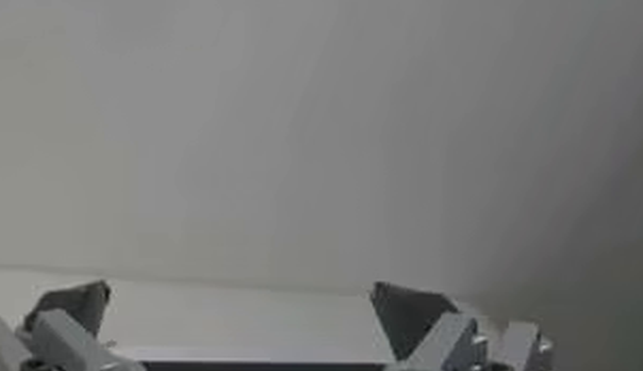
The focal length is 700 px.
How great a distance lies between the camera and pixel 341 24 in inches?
25.84

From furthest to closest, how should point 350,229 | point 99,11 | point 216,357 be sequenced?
point 350,229, point 99,11, point 216,357

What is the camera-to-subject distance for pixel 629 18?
2.250 feet

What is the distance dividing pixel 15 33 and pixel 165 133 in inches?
6.82

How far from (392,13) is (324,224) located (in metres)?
0.21

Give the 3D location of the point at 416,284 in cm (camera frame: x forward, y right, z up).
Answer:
(72.0, 8.9, -9.6)

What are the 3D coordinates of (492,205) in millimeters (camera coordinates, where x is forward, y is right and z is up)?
(711, 161, -18)

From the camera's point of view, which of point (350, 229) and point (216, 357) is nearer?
point (216, 357)

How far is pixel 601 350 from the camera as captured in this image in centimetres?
75.7

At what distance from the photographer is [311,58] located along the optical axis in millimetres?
660

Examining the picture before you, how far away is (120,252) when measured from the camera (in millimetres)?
679

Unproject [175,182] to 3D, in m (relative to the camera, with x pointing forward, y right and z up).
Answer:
(0.670, -0.144, 0.003)

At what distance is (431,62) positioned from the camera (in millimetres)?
674

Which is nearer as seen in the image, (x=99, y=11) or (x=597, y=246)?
(x=99, y=11)

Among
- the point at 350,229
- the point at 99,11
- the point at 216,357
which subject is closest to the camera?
the point at 216,357

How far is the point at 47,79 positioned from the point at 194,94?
0.14 m

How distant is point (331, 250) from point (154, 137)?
20.5 cm

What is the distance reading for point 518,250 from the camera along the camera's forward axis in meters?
0.72

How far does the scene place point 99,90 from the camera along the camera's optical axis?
0.64 meters

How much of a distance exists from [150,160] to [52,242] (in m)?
0.13

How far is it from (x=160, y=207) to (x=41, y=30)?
0.21 m

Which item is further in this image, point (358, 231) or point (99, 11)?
point (358, 231)

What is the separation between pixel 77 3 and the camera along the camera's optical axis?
0.62 metres
